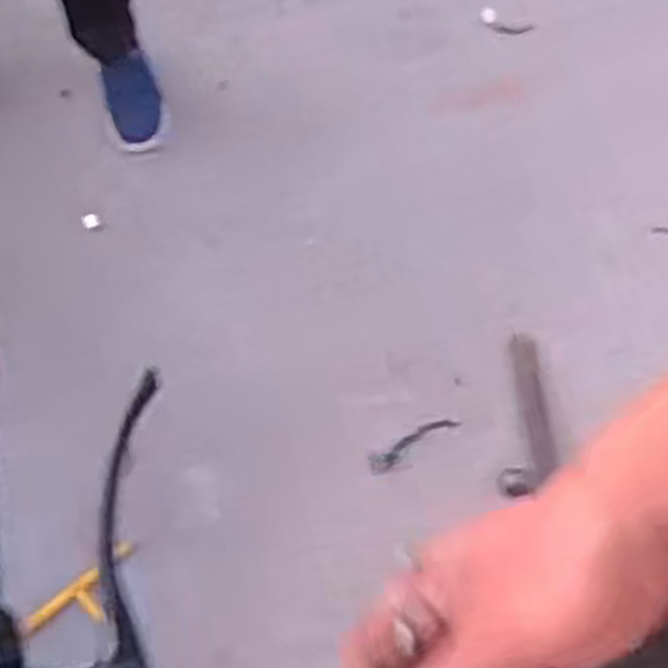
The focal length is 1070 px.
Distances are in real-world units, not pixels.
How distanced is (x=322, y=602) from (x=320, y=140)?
2.362ft

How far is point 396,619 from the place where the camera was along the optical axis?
423 millimetres

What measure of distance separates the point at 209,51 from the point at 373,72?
10.78 inches

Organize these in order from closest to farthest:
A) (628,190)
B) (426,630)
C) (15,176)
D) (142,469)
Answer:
(426,630) < (142,469) < (15,176) < (628,190)

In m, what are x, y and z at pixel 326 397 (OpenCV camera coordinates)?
(-0.012, 0.082, 1.431)

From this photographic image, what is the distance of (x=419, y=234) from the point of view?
1698 mm

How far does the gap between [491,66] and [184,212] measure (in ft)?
1.930

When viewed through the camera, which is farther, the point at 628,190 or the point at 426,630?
the point at 628,190

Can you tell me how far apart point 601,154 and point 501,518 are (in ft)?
4.831

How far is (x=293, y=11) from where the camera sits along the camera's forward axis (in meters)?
1.712

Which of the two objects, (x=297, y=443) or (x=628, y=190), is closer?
(x=297, y=443)

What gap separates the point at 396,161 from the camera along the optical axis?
5.662 ft

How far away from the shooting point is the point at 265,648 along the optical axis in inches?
52.10

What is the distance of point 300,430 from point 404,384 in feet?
0.497

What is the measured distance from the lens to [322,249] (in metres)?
1.657

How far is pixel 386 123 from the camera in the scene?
5.694 ft

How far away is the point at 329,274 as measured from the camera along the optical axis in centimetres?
164.2

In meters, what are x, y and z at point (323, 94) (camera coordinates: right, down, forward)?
(-0.015, -0.389, 1.714)

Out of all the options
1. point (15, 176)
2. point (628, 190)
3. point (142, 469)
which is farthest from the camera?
point (628, 190)

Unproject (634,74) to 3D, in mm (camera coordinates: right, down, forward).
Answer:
(517, -451, 1885)

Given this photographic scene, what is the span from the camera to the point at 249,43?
1688 millimetres

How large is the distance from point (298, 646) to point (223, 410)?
0.974ft

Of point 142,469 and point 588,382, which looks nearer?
point 142,469
